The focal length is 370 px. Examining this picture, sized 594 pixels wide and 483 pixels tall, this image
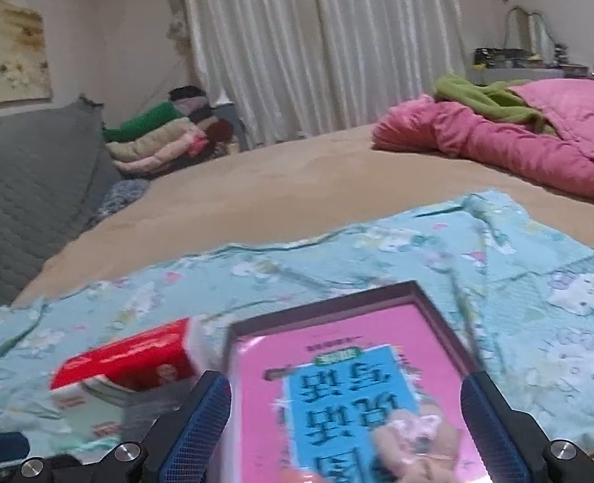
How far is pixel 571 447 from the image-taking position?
5.7cm

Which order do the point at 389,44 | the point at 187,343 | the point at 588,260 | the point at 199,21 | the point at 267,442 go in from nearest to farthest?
the point at 267,442 → the point at 187,343 → the point at 588,260 → the point at 199,21 → the point at 389,44

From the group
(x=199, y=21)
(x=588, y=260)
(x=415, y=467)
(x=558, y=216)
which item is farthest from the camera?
(x=199, y=21)

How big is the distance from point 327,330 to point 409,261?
0.602ft

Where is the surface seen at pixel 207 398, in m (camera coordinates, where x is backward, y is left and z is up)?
(-0.098, 0.027, -0.045)

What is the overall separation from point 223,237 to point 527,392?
0.652m

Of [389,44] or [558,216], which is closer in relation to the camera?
[558,216]

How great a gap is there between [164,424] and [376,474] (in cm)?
20.8

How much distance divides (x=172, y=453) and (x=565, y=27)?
3.150m

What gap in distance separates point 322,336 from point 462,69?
10.583ft

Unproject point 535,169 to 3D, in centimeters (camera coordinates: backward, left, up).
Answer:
(-66.2, -50.3, 17.0)

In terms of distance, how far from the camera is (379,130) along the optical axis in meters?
1.185

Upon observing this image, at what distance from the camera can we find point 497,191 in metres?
0.675

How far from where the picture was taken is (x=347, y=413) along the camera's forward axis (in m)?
0.289

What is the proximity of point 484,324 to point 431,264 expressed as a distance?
173mm

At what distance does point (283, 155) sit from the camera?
4.908 feet

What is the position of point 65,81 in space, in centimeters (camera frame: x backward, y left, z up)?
(-176.9, 144.2, 99.6)

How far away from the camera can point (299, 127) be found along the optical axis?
9.320ft

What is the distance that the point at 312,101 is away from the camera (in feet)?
9.117

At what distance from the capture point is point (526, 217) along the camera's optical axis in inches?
20.11

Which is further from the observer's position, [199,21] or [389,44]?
[389,44]

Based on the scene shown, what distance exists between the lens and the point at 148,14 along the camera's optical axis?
2403mm

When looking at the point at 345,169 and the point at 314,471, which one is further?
the point at 345,169
